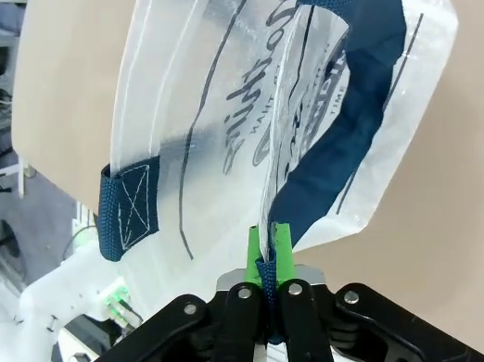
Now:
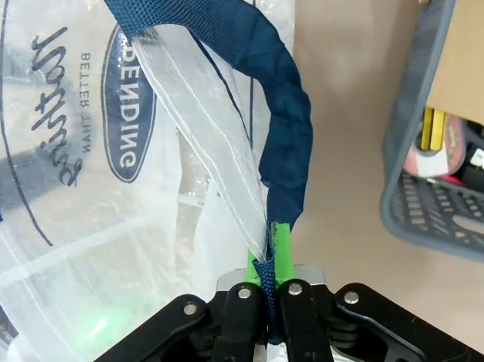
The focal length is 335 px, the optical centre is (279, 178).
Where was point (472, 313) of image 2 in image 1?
[473, 330]
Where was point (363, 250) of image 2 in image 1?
[375, 249]
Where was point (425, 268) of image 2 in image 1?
[433, 277]
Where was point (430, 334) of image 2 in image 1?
on the gripper
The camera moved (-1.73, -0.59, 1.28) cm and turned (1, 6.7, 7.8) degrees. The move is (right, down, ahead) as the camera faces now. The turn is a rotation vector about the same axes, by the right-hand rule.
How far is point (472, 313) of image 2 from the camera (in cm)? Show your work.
Same point in image 1: (473, 330)
Lens distortion: too large to triangulate
Depth ≈ 34.6 cm
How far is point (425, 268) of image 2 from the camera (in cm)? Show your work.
Same point in image 1: (433, 277)
Lens distortion: too large to triangulate
Depth ≈ 34.4 cm
